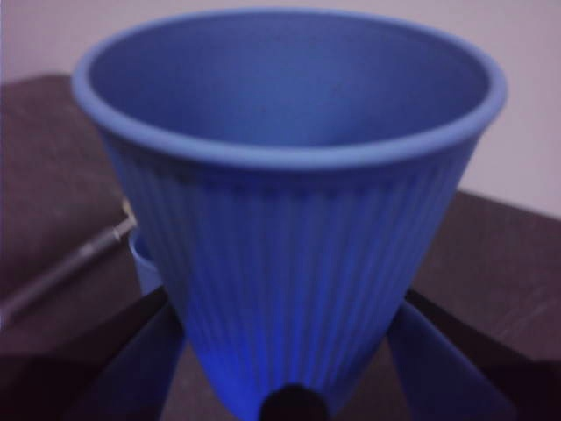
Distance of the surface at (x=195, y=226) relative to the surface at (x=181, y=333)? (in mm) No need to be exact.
69 mm

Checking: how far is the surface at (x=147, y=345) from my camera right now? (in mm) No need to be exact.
94 mm

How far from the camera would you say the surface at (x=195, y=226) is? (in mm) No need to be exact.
59 mm

